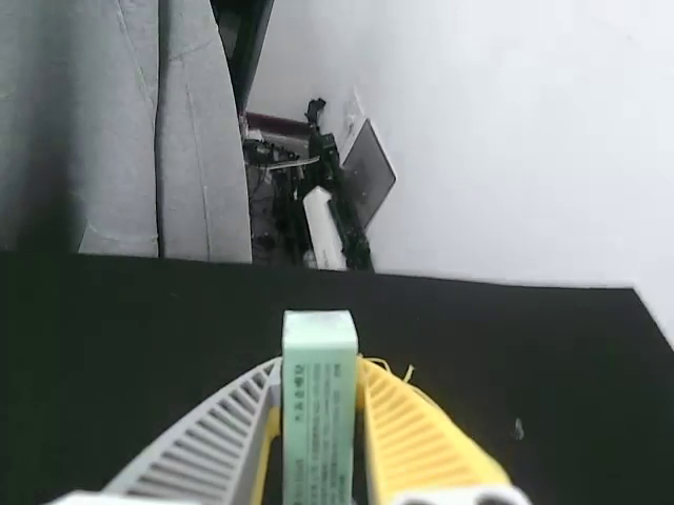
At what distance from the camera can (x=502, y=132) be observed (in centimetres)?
91.1

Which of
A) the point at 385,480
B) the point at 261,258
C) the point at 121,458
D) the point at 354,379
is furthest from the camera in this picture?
the point at 261,258

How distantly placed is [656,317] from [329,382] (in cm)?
67.2

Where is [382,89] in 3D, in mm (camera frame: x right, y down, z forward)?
(164, -450, 1355)

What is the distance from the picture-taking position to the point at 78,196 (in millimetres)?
538

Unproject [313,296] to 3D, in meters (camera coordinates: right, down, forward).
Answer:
(-0.011, 0.045, 0.452)

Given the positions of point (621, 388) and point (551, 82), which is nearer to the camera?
point (621, 388)

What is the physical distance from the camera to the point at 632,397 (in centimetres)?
51.4

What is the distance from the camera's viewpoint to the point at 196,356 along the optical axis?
0.38m

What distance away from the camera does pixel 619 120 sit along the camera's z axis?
2.282 feet

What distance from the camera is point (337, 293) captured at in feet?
1.53

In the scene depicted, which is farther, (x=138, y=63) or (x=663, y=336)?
(x=663, y=336)

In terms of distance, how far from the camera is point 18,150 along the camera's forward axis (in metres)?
0.46

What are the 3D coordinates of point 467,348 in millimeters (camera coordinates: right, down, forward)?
(141, 99, 476)

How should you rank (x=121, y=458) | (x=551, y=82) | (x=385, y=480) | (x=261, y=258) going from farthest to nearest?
(x=261, y=258), (x=551, y=82), (x=121, y=458), (x=385, y=480)

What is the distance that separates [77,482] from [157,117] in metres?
0.33

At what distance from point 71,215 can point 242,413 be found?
54.1 centimetres

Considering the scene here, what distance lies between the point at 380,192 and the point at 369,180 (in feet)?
0.27

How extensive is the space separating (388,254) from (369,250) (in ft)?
0.18

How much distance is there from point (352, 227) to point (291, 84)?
667mm

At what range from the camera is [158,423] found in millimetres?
334

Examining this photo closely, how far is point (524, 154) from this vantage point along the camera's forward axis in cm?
85.9

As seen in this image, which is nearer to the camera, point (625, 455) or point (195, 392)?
point (195, 392)
